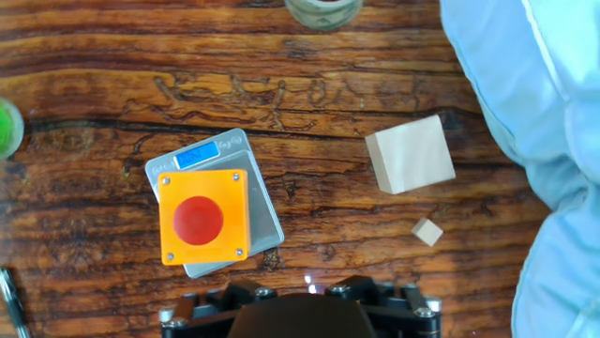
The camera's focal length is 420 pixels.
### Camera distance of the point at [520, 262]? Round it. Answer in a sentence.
It's about 0.45 m away.

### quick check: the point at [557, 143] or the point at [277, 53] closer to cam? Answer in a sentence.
It looks like the point at [557, 143] is nearer.

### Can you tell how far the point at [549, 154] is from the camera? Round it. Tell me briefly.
About 0.37 m.

